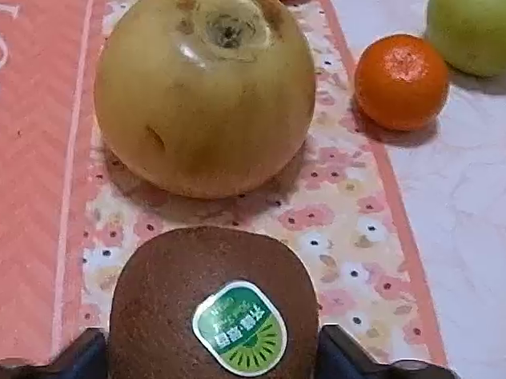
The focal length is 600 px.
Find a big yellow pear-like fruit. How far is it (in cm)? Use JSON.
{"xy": [205, 89], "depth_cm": 16.2}
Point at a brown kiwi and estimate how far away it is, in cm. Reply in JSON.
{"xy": [181, 289], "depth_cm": 13.0}
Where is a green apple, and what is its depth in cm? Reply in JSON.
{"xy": [482, 18], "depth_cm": 22.2}
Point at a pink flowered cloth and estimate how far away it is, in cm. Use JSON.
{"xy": [21, 145], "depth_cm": 21.0}
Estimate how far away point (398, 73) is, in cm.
20.7
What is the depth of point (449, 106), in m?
0.237
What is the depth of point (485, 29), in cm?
22.3
